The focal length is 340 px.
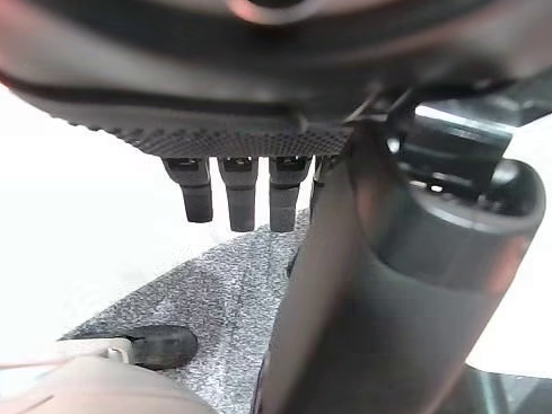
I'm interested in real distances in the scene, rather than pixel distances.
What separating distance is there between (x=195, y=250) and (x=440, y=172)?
575mm

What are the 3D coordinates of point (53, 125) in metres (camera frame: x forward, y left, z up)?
(0.601, 0.390, 0.142)

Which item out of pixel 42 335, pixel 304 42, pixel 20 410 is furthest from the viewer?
pixel 42 335

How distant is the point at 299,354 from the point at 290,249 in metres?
0.566

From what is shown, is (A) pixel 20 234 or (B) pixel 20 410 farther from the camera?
(A) pixel 20 234

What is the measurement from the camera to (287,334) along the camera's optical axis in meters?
0.083

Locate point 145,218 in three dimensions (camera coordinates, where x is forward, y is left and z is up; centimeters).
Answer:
(60.3, 23.4, -2.1)

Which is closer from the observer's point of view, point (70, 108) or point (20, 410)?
point (70, 108)

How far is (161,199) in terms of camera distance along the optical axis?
62.3 centimetres

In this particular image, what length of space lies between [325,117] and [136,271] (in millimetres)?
578

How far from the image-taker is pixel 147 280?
575mm

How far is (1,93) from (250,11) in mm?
737

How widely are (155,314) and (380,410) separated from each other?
1.775 feet

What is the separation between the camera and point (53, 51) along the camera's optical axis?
5.7 cm

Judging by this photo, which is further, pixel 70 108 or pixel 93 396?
pixel 93 396

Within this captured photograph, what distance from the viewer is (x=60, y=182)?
1.891ft

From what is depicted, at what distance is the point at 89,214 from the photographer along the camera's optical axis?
1.886 feet

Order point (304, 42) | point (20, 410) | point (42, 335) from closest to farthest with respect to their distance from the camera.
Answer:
point (304, 42), point (20, 410), point (42, 335)

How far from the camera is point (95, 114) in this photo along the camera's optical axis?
70mm

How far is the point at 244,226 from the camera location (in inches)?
7.29

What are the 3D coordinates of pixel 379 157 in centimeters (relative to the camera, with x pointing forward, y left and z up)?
(6.4, -1.9, 0.9)

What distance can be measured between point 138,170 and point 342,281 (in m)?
0.621

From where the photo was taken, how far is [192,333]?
21.43 inches
